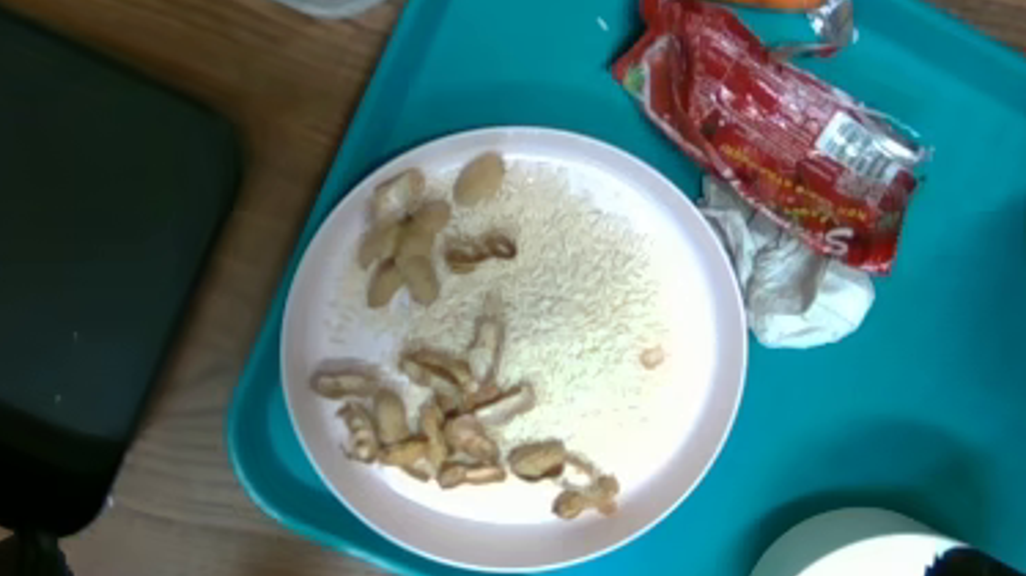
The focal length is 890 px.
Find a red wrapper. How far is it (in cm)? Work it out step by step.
Position in the image: (780, 133)
Edge pixels: (642, 36), (900, 222)
Size in the image = √((900 − 642)² + (222 − 36)²) = 318 px
Actual size ≈ 12.3 cm
Depth = focal length × actual size / size in the image = 890 × 12.3 / 318 = 34.4 cm
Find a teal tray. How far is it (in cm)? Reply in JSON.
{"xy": [931, 421], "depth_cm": 39.2}
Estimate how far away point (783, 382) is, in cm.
38.5
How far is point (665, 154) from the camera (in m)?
0.361
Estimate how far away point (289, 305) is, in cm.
35.3
